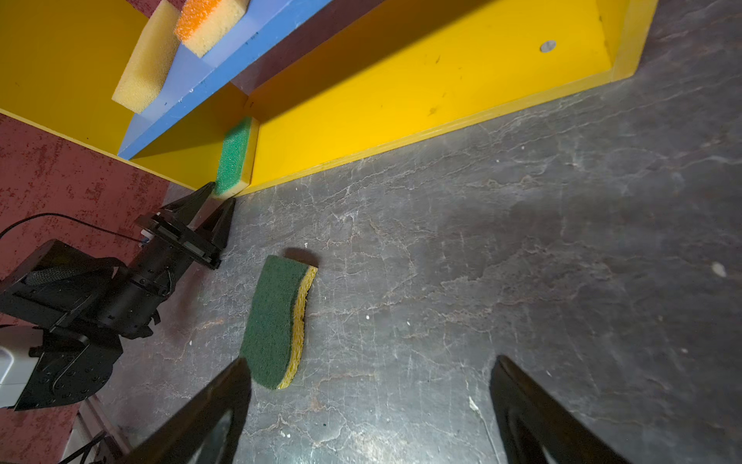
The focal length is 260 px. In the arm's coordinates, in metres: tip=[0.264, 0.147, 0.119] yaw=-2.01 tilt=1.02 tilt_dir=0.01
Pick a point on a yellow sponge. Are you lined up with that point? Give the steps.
Yellow sponge: at (207, 20)
Where the gripper would land if lowered vertically: (459, 366)
Error right in the picture ≈ -0.106 m
Error up in the picture ≈ 0.216 m
Picture right, in the arm's axes = (cos(yaw), sin(yaw)) = (cos(-2.01), sin(-2.01)) = (-0.425, -0.905)
Picture up, in the arm's axes = (-sin(yaw), cos(yaw)) = (0.905, -0.425)
Move = error right × picture right + error up × picture up = -0.106 × (-0.425, -0.905) + 0.216 × (0.905, -0.425) = (0.241, 0.004) m
New position = tip + move = (0.264, 0.147) + (0.241, 0.004) = (0.505, 0.151) m
Length of the move = √(0.241² + 0.004²) = 0.241 m
Lined up (within 0.02 m)? 0.241 ≥ 0.02, so no
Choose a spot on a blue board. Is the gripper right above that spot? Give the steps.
Blue board: at (271, 18)
Where the gripper would land if lowered vertically: (459, 366)
Error right in the picture ≈ -0.041 m
Error up in the picture ≈ 0.176 m
Picture right, in the arm's axes = (cos(yaw), sin(yaw)) = (cos(-2.01), sin(-2.01)) = (-0.425, -0.905)
Picture up, in the arm's axes = (-sin(yaw), cos(yaw)) = (0.905, -0.425)
Move = error right × picture right + error up × picture up = -0.041 × (-0.425, -0.905) + 0.176 × (0.905, -0.425) = (0.177, -0.038) m
New position = tip + move = (0.264, 0.147) + (0.177, -0.038) = (0.441, 0.109) m
Length of the move = √(0.177² + (-0.038)²) = 0.181 m
Lined up (within 0.02 m)? 0.181 ≥ 0.02, so no
